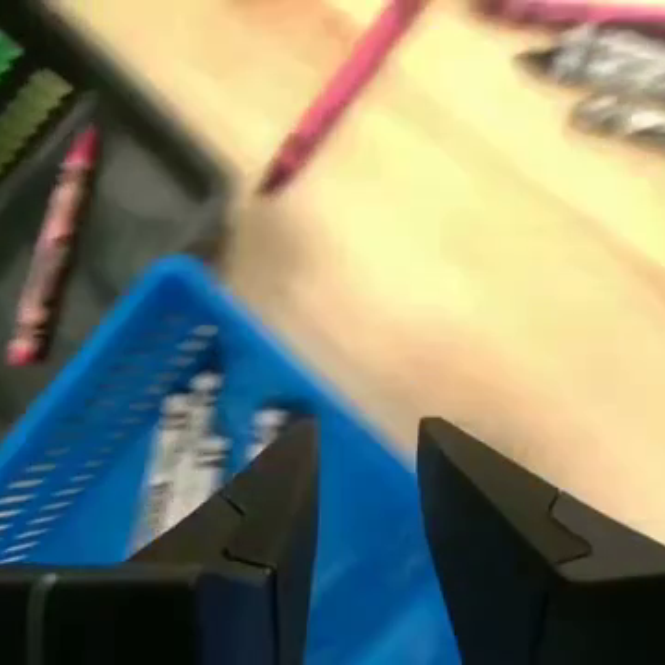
What's the sideways direction that gets the gripper in line with the pink-tipped crayon at x=52, y=246? Left.
To get to the pinkish-red crayon at x=372, y=48, what vertical direction in the photo does the pink-tipped crayon at x=52, y=246 need to move in? Up.
Quick one: in the image, is the pink-tipped crayon at x=52, y=246 right of the pinkish-red crayon at x=372, y=48 or left of it? Left.
